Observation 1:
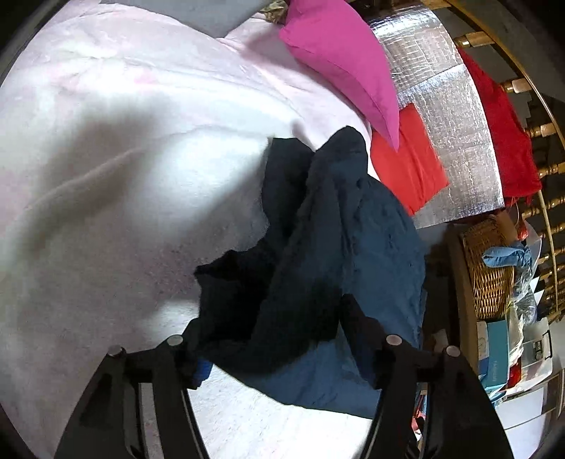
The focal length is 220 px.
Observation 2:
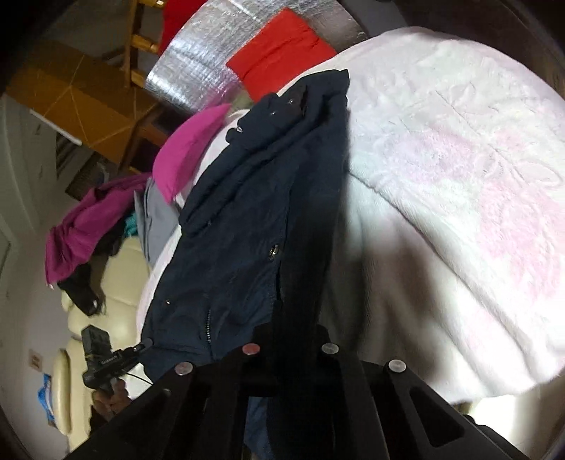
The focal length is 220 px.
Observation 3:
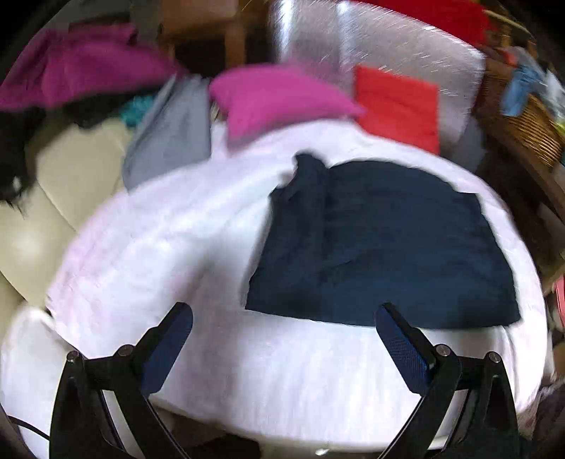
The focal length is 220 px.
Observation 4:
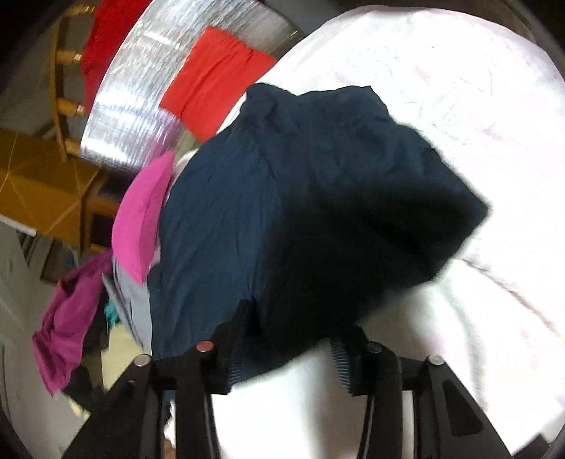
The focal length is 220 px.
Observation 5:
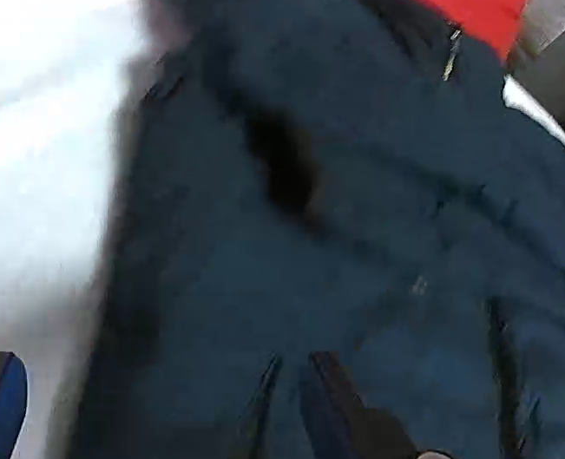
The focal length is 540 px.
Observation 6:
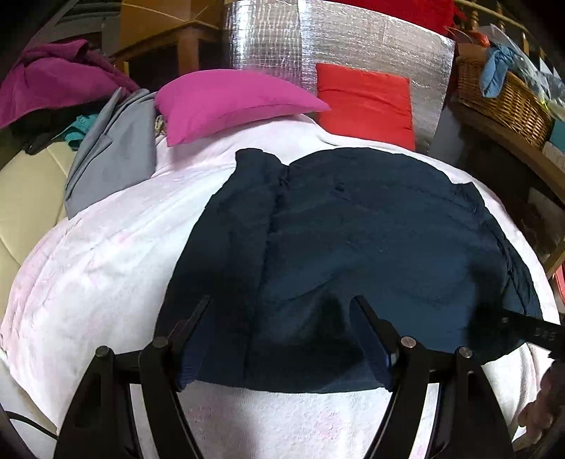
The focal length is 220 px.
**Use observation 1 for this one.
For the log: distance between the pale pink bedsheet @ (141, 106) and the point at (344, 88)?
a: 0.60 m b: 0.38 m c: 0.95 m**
b

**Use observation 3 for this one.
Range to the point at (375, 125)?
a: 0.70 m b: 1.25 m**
a

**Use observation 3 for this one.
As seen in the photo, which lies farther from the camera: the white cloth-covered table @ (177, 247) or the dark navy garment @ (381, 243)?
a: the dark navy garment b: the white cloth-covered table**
b

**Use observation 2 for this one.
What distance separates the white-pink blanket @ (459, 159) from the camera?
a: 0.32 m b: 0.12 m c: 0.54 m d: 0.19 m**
b

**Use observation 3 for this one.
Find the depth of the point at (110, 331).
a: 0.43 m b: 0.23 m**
b

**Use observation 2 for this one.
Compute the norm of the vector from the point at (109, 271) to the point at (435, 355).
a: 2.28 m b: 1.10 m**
b

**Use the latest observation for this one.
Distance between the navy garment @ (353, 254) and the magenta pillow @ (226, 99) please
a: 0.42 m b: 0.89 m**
a

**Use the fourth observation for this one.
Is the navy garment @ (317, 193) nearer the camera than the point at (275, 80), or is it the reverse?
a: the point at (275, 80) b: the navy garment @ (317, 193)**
b

